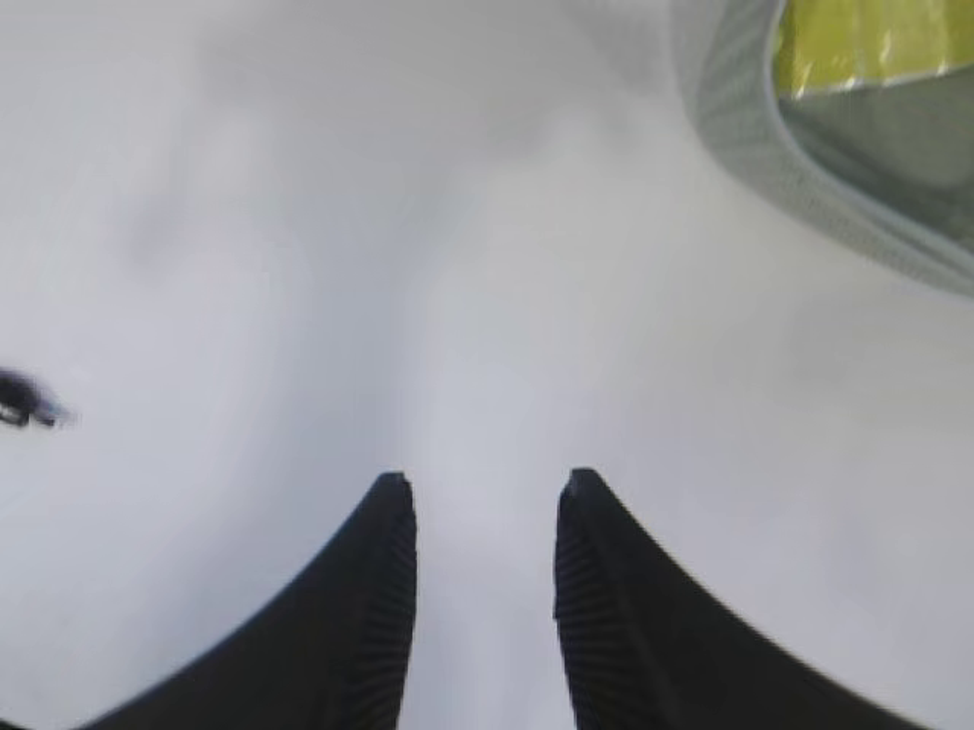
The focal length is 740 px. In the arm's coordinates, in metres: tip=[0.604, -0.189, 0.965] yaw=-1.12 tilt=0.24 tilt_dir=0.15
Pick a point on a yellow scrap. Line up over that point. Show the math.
Yellow scrap: pixel (868, 37)
Where the gripper would land: (442, 316)
Gap right in the image ≈ 0.160 m
Gap up in the image ≈ 0.103 m
Image right, in the arm's axes = (cos(yaw), sin(yaw)) = (cos(-1.12), sin(-1.12)) = (0.436, -0.900)
Image up, in the arm's axes = (-sin(yaw), cos(yaw)) = (0.900, 0.436)
Move = gap right · image right + gap up · image up = 0.160 · (0.436, -0.900) + 0.103 · (0.900, 0.436) = (0.162, -0.099) m
New position = tip + move = (0.604, -0.189) + (0.162, -0.099) = (0.766, -0.288) m
Distance to move = √(0.162² + (-0.099)²) = 0.190 m
Already lined up (within 0.02 m)? 0.190 ≥ 0.02, so no
